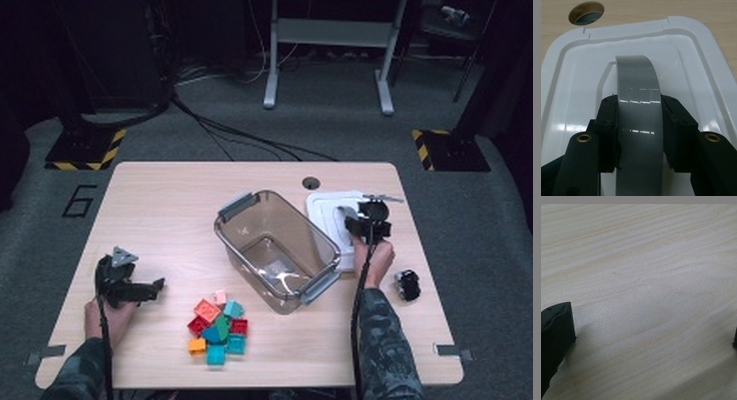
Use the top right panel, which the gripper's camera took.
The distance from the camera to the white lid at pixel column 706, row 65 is 17.0 centimeters.
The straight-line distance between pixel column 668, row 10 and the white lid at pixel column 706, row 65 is 9.3 centimeters.
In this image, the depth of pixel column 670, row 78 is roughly 16.8 centimeters.
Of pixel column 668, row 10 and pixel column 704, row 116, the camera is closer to pixel column 704, row 116.
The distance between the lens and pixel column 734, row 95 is 15.4 centimeters.
